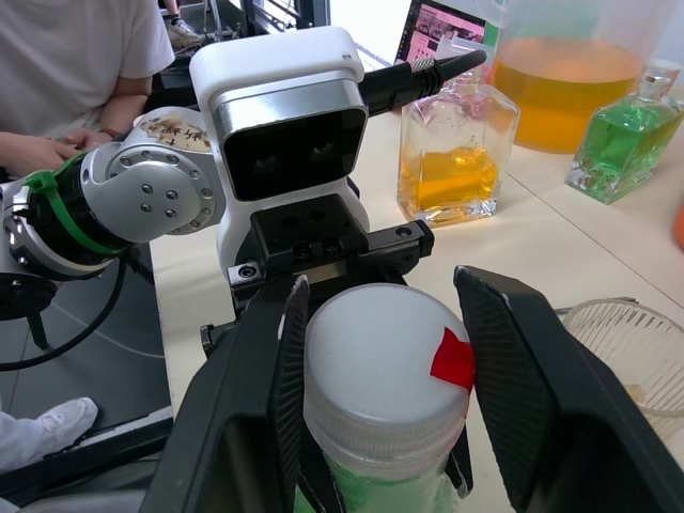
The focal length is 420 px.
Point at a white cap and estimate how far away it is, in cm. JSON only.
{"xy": [383, 417], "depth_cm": 8.1}
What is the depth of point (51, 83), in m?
0.85
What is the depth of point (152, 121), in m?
0.22
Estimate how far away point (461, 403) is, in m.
0.09
